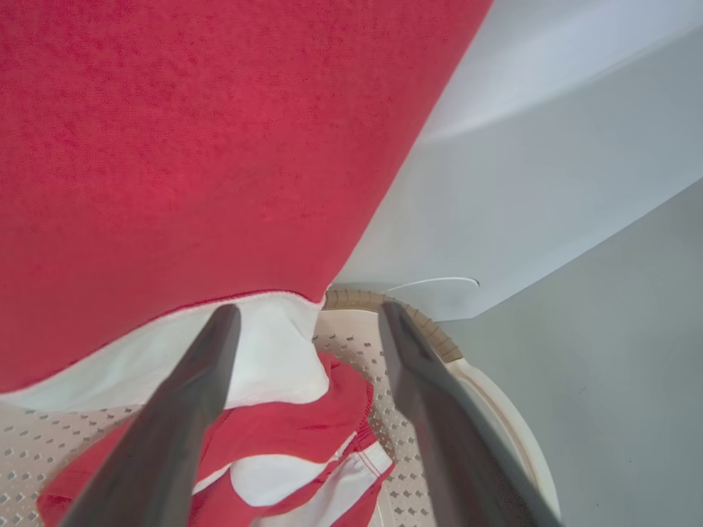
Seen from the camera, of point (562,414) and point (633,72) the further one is point (562,414).
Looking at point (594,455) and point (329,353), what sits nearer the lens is point (329,353).
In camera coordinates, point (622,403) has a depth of 0.438 m.
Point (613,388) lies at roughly 0.444 m from the camera.
